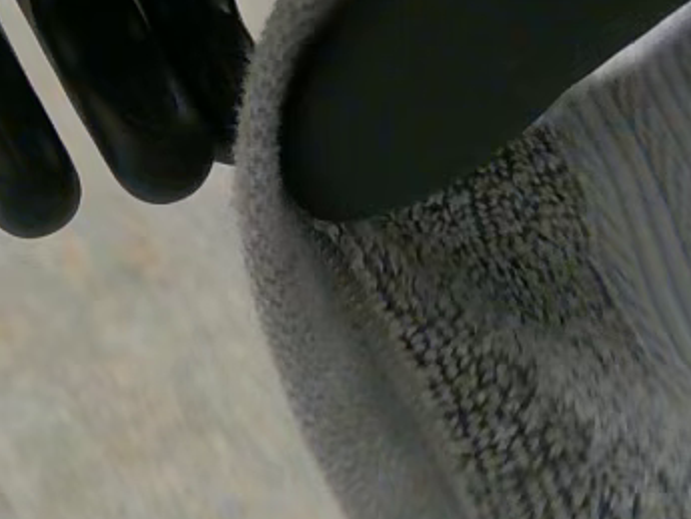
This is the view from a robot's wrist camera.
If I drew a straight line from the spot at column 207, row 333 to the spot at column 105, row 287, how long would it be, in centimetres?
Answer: Approximately 9.9 centimetres.
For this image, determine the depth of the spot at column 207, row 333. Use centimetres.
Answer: 69.3 centimetres or so.
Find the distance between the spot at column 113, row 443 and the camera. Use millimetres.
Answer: It's about 671 millimetres away.
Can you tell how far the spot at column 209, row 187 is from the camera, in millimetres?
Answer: That's 699 millimetres.
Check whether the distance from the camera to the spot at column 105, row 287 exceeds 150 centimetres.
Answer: nope
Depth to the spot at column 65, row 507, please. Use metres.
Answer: Maybe 0.659 metres.
